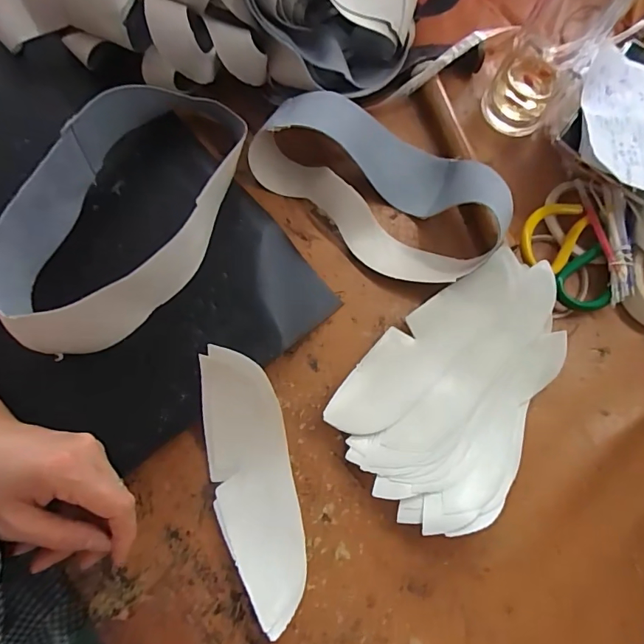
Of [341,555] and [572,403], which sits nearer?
[341,555]

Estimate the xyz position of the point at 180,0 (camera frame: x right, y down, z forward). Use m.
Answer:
(-0.118, -0.267, 0.394)

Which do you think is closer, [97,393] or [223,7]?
[97,393]

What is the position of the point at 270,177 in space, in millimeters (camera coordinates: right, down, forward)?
(-48, -135, 438)

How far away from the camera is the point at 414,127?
0.498 metres

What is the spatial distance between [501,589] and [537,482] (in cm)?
9.3

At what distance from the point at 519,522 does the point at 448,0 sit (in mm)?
511

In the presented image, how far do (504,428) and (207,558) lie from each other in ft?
0.873

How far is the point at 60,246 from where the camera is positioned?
38.5 centimetres

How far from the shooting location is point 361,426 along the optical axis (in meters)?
0.377

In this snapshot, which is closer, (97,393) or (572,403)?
(97,393)

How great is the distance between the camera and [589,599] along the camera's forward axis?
36.5 cm

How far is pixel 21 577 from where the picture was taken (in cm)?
39.6

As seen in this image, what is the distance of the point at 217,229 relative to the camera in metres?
0.408

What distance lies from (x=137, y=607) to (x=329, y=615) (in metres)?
0.142

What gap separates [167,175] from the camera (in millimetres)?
424

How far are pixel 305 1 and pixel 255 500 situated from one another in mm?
445

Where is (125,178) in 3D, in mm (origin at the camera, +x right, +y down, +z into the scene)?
(-174, -126, 414)

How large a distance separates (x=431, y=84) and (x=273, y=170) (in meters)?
0.196

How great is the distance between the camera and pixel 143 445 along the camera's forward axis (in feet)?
1.146

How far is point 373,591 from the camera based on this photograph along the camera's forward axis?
35.1cm
